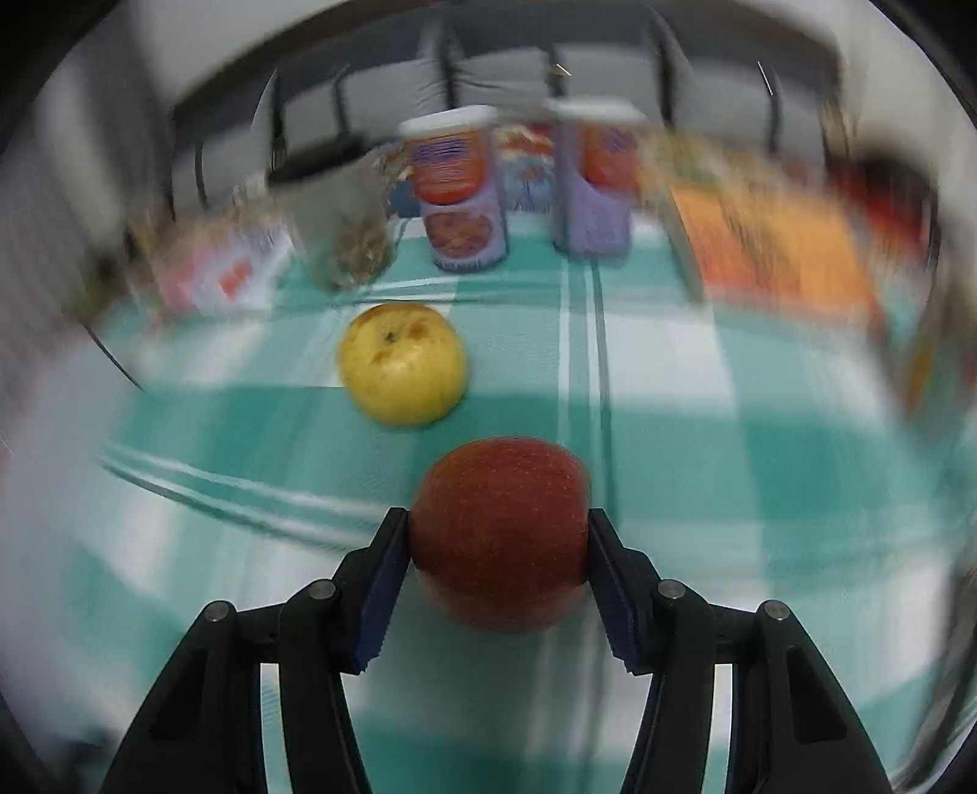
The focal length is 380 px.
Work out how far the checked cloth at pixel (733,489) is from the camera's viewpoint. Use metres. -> approx. 0.151 metres
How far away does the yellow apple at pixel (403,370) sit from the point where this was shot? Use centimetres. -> approx. 16.5 centimetres
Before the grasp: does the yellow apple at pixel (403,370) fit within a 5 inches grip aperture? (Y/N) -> Y
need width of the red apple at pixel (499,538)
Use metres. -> approx. 0.052 metres
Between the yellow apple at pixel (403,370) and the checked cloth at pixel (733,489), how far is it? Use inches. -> approx. 6.5 inches
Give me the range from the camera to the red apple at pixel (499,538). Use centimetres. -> approx. 9.5 centimetres
